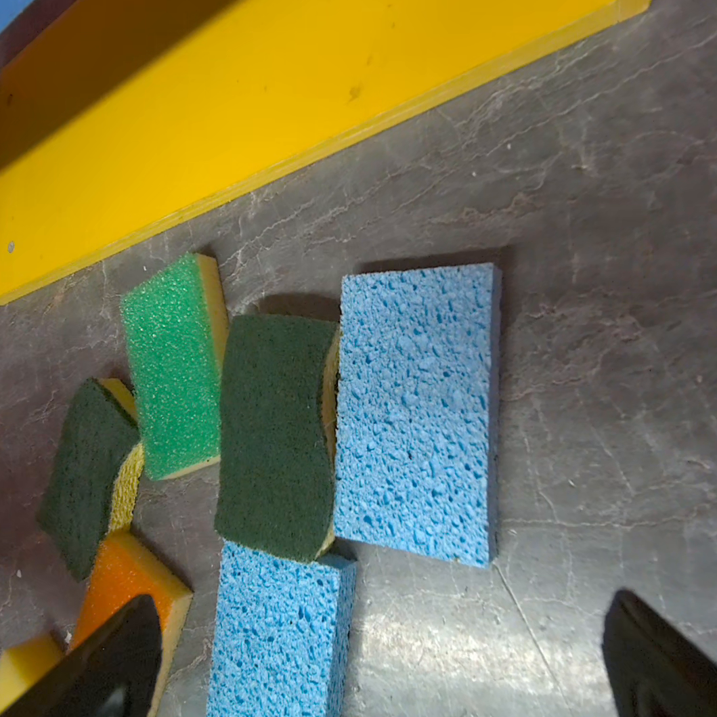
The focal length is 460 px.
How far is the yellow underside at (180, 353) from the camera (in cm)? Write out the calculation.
Real size ≈ 11.6 cm
Opposite edges: (168, 266), (198, 469)
Size in the image = √((198 − 168)² + (469 − 266)²) = 205 px
Depth = focal length × real size ÷ size in the image = 460 × 11.6 ÷ 205 = 26.0 cm
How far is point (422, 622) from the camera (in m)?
0.21
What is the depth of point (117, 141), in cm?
32.6
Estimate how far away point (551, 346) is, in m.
0.19
